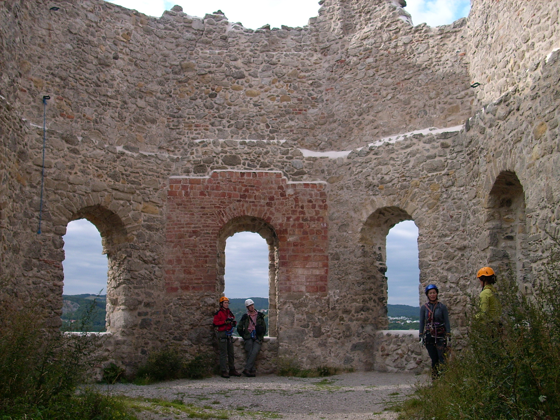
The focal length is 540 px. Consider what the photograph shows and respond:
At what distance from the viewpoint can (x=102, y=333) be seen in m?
9.85

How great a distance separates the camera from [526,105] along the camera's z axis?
756 centimetres

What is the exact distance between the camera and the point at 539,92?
7262 mm

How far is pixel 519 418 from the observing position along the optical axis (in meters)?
3.84

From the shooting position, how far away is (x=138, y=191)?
10.6 m

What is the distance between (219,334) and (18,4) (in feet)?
22.3

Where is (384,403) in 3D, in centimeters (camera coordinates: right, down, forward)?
(130, 241, 677)

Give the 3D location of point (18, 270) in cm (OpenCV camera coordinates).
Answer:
(-413, 95, 853)

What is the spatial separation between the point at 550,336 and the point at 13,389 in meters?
4.63

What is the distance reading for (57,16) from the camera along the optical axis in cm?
1018

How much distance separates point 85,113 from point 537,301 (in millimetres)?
8492

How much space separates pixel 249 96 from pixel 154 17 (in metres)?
2.66

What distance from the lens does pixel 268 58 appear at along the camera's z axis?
1205cm

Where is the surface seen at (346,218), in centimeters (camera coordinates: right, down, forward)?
(134, 17, 1095)

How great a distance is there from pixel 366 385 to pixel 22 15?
8576 mm

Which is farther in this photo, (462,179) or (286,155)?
(286,155)

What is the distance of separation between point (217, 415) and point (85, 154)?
5858mm

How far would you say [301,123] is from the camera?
11805mm

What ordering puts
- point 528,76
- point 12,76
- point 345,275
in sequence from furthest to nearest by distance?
point 345,275, point 12,76, point 528,76

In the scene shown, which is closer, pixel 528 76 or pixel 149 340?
pixel 528 76

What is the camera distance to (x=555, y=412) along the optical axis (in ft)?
12.7

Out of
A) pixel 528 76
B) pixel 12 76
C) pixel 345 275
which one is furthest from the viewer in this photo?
pixel 345 275

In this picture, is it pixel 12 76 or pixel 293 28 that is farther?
pixel 293 28
